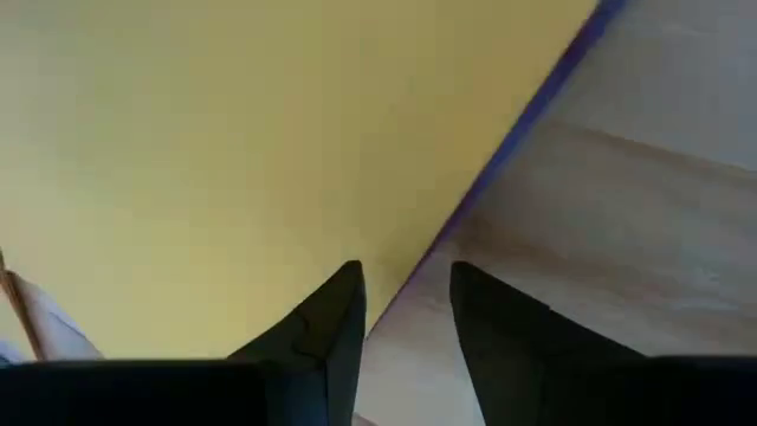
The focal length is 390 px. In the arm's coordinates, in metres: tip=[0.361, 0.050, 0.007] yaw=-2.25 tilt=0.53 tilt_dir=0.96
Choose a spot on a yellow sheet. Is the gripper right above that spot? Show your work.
Yellow sheet: pixel (248, 141)
Spot straight below the gripper: (429, 264)
Gap right in the image ~ -0.068 m
Gap up in the image ~ 0.031 m
Image right, in the arm's axes = (cos(yaw), sin(yaw)) = (cos(-2.25), sin(-2.25)) = (-0.628, -0.778)
Image up, in the arm's axes = (-sin(yaw), cos(yaw)) = (0.778, -0.628)
Move = gap right * image right + gap up * image up = -0.068 * (-0.628, -0.778) + 0.031 * (0.778, -0.628) = (0.067, 0.033) m
Target = tip + move = (0.361, 0.050) + (0.067, 0.033) = (0.428, 0.083) m
Length of the move = sqrt(0.067**2 + 0.033**2) = 0.075 m
Lined up (within 0.02 m)? 0.075 >= 0.02, so no
